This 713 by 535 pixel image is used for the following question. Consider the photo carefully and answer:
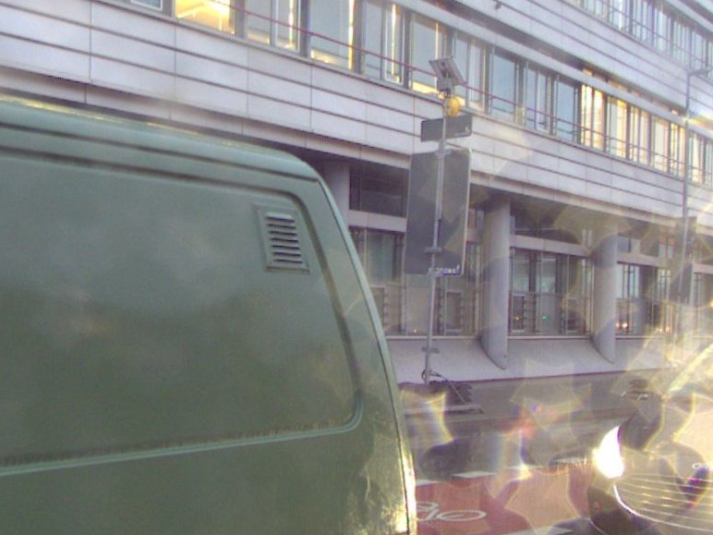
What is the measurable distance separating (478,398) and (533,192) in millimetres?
6394

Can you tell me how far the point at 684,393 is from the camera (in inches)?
247

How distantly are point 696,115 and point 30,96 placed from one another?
30.5 metres

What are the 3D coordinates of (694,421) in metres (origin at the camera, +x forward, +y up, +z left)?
(5.66, -0.88, -1.96)

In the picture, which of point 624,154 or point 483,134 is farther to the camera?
point 624,154

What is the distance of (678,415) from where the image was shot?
590 centimetres

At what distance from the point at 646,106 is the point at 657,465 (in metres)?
23.6

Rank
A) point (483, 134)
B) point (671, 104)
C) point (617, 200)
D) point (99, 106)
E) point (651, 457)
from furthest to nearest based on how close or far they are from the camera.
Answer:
point (671, 104) > point (617, 200) > point (483, 134) > point (651, 457) > point (99, 106)

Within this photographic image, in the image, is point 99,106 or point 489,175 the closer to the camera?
point 99,106

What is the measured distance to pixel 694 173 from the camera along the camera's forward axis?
30.3 metres

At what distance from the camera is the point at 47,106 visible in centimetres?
157

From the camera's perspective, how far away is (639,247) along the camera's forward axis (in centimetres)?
3009

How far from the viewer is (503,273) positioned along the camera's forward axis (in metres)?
21.9

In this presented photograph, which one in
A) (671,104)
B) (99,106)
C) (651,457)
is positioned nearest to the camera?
(99,106)

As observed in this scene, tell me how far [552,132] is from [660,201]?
6720mm

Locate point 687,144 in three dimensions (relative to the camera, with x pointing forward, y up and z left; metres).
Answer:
(30.07, 3.55, -9.99)

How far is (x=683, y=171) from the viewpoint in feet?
97.0

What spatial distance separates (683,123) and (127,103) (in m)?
30.0

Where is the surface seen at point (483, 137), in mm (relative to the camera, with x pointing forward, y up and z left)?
(20262, 2636, -2632)

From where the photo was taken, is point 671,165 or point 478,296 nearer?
point 478,296

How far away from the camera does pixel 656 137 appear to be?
27.9 m

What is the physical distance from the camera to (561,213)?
84.9 feet

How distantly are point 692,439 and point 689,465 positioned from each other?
175 mm
